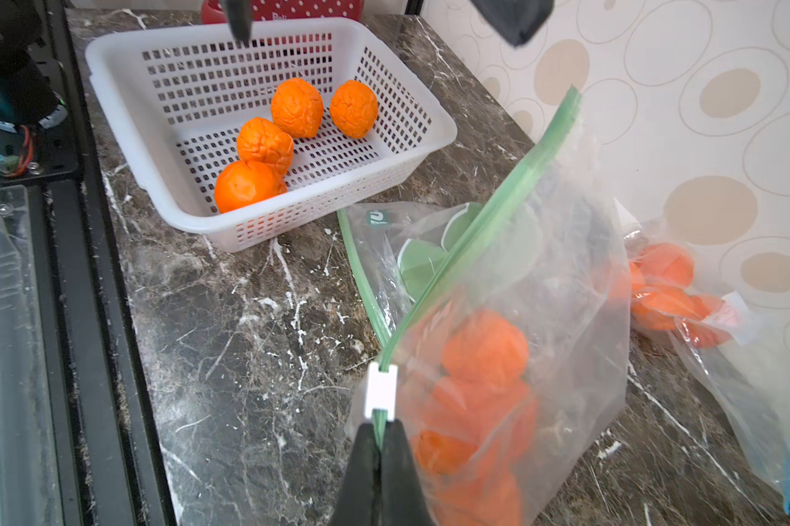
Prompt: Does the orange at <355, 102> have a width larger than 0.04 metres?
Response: Yep

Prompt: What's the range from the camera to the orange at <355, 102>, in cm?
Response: 44.0

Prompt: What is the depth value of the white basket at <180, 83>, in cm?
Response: 37.9

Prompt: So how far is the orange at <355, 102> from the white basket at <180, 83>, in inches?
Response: 8.6

